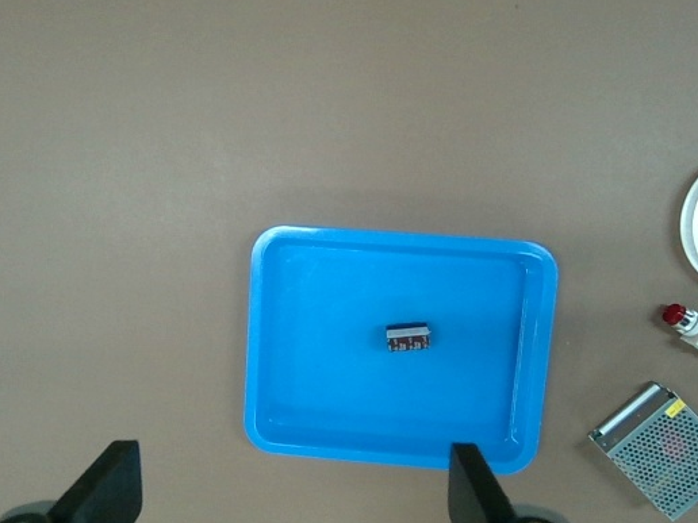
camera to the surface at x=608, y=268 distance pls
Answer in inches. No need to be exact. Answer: 24 in
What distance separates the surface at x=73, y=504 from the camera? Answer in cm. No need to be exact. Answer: 11 cm
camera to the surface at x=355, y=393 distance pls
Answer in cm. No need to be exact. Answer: 61 cm
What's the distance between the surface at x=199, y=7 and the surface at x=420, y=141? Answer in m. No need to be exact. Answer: 0.29 m
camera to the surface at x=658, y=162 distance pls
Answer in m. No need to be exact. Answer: 0.59 m
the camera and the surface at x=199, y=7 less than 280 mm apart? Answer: Nope
